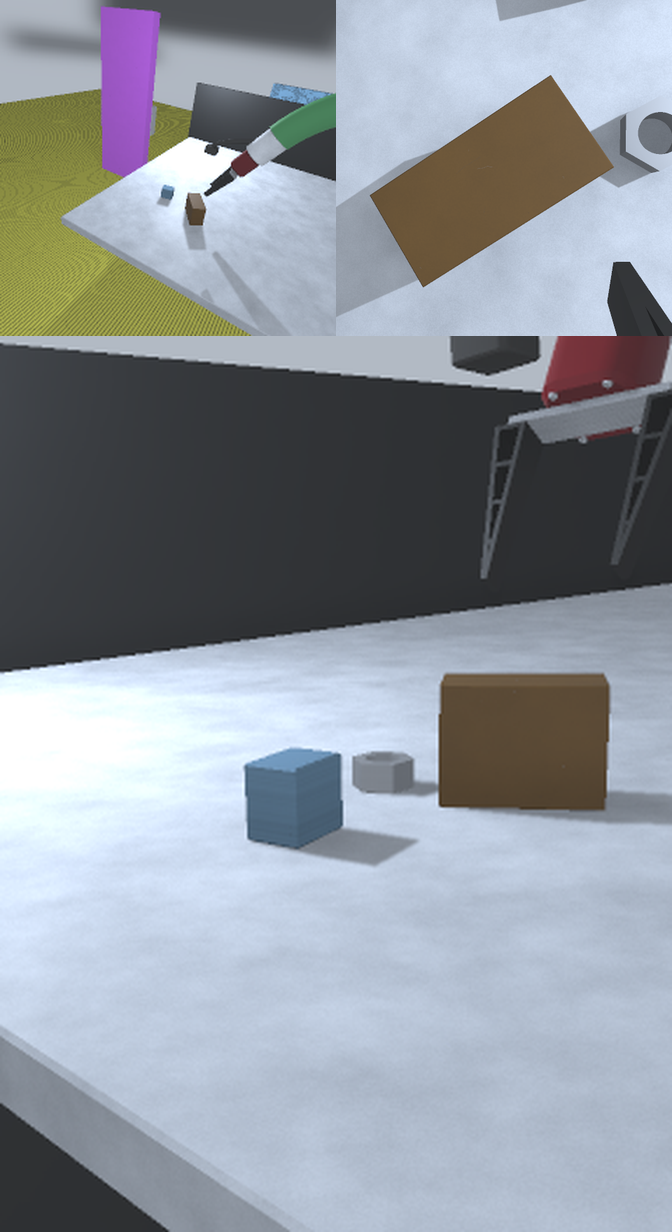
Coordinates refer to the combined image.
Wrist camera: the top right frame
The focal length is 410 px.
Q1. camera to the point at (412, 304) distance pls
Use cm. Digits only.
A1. 22.7

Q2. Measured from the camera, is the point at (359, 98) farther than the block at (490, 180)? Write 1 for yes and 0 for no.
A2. 1

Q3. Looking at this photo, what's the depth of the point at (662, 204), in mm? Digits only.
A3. 217

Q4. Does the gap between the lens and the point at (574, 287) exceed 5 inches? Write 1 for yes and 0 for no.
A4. 1

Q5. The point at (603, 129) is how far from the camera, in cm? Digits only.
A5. 22.3

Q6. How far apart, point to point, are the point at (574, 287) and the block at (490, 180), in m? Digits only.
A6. 0.093

